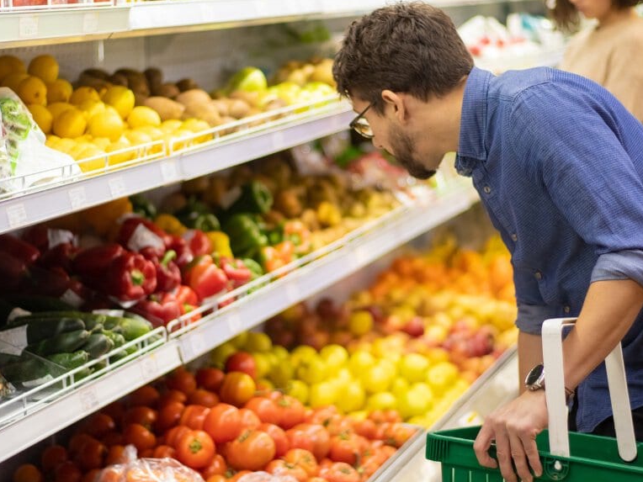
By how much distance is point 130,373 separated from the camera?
110 inches

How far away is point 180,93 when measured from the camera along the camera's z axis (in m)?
3.73

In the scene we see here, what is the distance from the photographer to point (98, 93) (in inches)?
133

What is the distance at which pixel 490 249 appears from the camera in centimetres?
626

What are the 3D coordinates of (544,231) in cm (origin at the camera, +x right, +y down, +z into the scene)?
(38, -2, 204)

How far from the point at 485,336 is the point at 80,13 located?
9.00 ft

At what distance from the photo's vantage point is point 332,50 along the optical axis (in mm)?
5050

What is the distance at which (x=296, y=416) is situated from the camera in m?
3.79

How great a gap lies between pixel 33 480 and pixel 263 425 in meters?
0.71

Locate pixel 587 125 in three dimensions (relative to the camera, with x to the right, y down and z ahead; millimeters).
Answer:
(416, -180, 1871)

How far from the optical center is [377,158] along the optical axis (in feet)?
17.8

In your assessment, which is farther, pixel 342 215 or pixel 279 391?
pixel 342 215

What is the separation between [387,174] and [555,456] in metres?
3.47

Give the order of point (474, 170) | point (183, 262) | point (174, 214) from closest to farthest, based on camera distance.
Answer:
point (474, 170)
point (183, 262)
point (174, 214)

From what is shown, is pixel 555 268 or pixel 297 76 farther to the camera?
pixel 297 76

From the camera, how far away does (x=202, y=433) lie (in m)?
3.41

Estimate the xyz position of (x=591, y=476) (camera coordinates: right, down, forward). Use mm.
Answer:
(403, 352, 1796)

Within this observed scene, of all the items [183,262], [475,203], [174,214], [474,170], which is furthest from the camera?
[475,203]

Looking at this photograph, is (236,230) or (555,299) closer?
(555,299)

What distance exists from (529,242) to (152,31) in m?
1.74

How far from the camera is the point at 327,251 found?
4254mm

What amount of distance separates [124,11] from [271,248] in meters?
1.44

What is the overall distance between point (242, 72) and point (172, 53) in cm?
26
